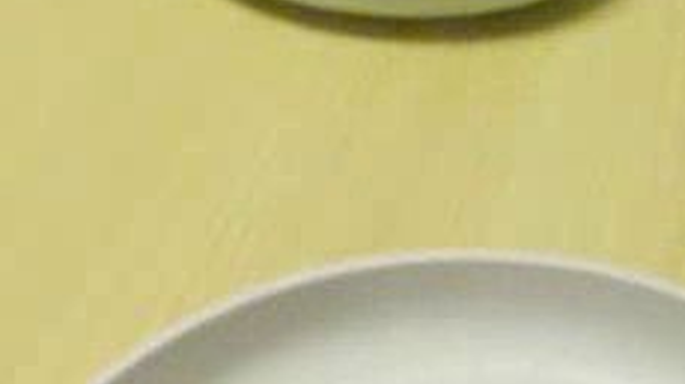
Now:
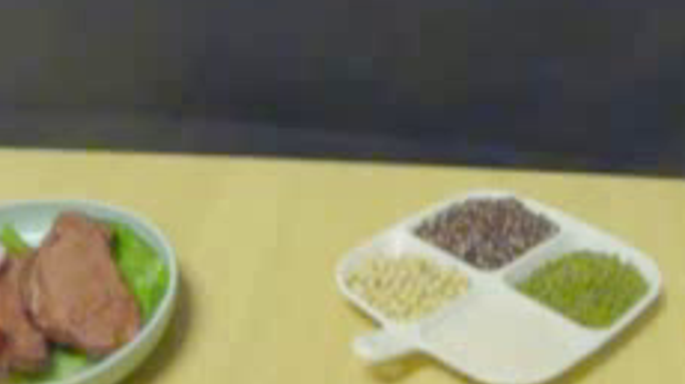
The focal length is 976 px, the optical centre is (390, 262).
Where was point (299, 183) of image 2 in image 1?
out of view
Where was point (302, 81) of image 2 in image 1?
out of view
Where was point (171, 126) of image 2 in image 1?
out of view
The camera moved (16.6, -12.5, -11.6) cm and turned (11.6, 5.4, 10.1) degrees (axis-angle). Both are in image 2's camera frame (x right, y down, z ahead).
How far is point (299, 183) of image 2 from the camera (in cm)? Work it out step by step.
In image 1: out of view, so can't triangulate
Estimated depth ≈ 72.5 cm
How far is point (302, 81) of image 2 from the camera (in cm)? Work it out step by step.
In image 1: out of view, so can't triangulate
Estimated depth ≈ 80.3 cm
